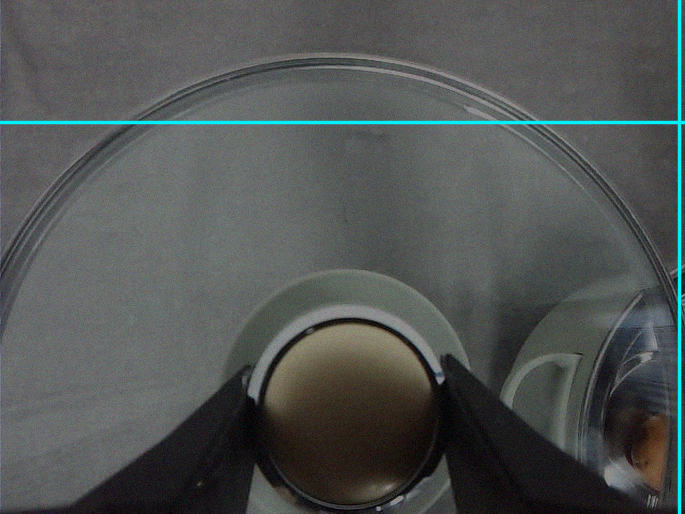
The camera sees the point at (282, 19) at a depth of 0.47 m.
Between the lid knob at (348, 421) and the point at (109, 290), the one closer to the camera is the lid knob at (348, 421).
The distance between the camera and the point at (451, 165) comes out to 0.43 m.
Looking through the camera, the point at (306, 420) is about 0.10 m away.
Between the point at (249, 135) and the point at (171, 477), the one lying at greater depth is the point at (249, 135).
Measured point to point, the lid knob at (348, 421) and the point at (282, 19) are 0.46 m apart.
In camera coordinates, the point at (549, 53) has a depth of 0.46 m.
